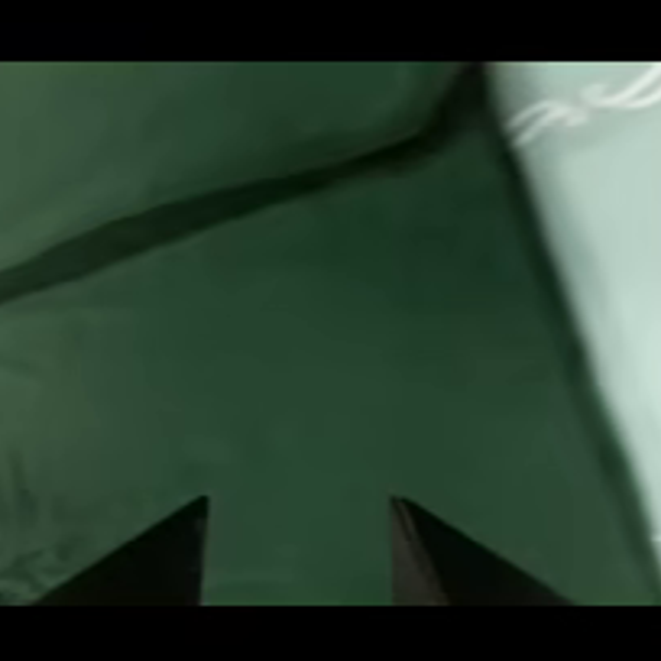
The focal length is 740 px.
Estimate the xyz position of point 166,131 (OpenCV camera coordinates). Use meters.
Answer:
(-0.063, -0.076, 0.286)

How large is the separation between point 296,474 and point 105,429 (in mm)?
111

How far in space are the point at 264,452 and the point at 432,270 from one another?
0.371ft

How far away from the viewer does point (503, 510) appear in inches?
9.59

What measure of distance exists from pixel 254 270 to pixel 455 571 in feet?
0.532

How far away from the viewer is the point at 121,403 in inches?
13.56

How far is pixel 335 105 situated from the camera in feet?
0.784

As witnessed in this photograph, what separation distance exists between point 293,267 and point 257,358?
43 mm

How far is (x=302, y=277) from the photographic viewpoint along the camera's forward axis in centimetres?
26.7

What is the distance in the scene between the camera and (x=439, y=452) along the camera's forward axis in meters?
0.253

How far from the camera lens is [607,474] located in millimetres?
220

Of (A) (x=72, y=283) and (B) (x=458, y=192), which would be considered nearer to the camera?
(B) (x=458, y=192)

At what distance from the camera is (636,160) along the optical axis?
0.194m

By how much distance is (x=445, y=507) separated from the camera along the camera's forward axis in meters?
0.257

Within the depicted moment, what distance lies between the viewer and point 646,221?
196mm

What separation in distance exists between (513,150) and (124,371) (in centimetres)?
20.7

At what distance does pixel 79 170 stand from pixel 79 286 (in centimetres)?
5.6

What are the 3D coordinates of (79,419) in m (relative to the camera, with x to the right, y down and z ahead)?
(-0.124, 0.044, 0.359)

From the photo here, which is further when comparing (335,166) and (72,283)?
(72,283)

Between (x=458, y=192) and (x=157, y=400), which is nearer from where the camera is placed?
(x=458, y=192)

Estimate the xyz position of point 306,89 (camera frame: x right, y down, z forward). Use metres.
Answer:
(-0.008, -0.077, 0.244)
